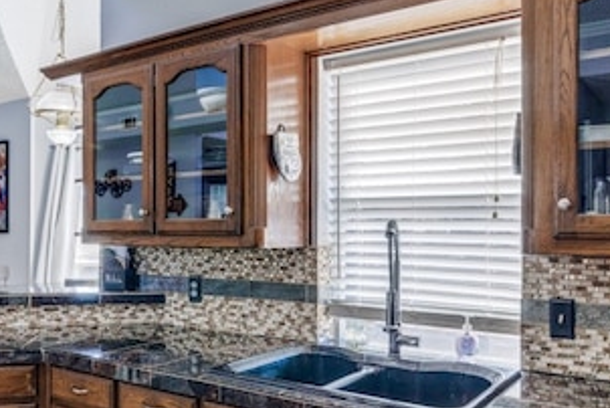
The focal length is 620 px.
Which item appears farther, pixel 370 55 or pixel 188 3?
pixel 188 3

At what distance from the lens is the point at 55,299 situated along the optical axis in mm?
2686

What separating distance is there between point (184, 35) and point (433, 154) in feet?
3.44

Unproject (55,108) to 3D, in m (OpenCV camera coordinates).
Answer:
(-1.24, -0.48, 3.10)

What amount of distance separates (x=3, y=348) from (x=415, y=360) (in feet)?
4.98

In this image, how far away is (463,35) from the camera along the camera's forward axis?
7.18 feet

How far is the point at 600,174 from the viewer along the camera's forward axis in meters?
1.57

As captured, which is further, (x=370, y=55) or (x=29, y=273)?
(x=29, y=273)

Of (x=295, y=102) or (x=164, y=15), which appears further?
(x=164, y=15)

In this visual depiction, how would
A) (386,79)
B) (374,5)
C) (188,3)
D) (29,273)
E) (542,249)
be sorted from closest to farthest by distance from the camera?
(542,249) → (374,5) → (386,79) → (188,3) → (29,273)

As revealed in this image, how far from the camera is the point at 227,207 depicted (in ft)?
7.40

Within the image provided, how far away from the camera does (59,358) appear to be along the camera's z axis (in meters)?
2.26

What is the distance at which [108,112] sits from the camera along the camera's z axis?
8.84 feet

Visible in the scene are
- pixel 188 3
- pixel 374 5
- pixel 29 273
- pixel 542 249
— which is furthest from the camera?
pixel 29 273

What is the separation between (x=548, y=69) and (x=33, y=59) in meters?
4.51

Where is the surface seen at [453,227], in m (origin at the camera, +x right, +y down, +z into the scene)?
(0.54, 0.09, 2.25)

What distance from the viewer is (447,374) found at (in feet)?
6.54

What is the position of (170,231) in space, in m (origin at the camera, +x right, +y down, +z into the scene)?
(-0.53, 0.11, 2.43)

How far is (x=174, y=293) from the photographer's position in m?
2.84

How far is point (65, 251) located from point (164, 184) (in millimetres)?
3185

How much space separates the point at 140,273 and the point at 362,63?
1.46 meters

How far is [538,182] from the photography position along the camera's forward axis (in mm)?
1625

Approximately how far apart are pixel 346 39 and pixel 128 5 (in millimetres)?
1358
